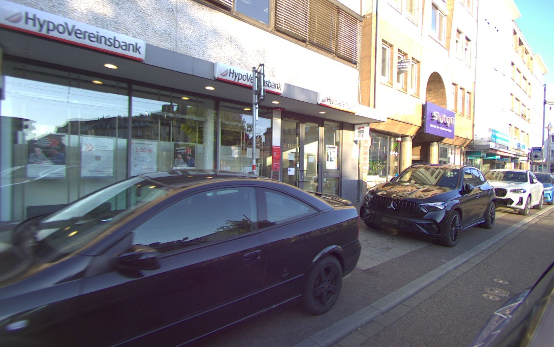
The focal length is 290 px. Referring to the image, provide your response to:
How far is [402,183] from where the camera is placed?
6.52 m

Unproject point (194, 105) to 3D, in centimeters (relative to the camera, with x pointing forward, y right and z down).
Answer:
(850, -232, -184)

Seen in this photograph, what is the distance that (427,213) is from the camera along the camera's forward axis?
5.54m

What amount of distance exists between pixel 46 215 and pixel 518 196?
13.0 metres

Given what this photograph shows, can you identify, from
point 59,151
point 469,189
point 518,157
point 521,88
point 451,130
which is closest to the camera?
point 59,151

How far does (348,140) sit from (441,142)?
9.59m

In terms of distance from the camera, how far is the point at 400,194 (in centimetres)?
584

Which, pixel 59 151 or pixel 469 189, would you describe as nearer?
pixel 59 151

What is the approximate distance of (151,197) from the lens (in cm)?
215

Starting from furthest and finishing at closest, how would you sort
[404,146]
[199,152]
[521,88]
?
[521,88], [404,146], [199,152]

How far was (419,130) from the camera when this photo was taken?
1467 centimetres

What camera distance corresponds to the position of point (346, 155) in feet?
36.5

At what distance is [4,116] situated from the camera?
511cm

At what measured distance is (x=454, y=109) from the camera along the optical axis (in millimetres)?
17071

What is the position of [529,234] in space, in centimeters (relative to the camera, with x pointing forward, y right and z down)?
(690, 617, 148)

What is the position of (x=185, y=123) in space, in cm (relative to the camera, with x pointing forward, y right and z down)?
(1221, -376, -193)

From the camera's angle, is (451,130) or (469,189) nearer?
(469,189)

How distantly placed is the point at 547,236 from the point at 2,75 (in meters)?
11.4

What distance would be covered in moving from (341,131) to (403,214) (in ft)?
19.0

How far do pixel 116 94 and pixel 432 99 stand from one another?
55.5 feet

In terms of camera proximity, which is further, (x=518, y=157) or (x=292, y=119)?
(x=518, y=157)

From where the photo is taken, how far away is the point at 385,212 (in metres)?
6.02

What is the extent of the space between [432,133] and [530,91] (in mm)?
29113
